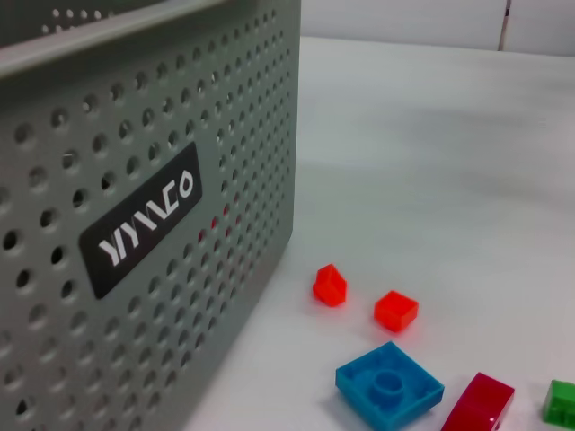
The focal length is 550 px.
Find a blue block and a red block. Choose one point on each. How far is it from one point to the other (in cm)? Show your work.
Blue block: at (384, 385), depth ≈ 23.0 cm
Red block: at (396, 310), depth ≈ 26.5 cm
Gap in the image plane ≈ 2.9 cm
Depth gap = 26.5 − 23.0 = 3.5 cm
Total distance = √(gap in the image plane² + depth gap²) = √(2.9² + 3.5²) = 4.5 cm
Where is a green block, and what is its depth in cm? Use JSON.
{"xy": [560, 401], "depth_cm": 21.6}
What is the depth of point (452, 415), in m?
0.209
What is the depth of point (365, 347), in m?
0.259
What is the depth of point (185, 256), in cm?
18.7
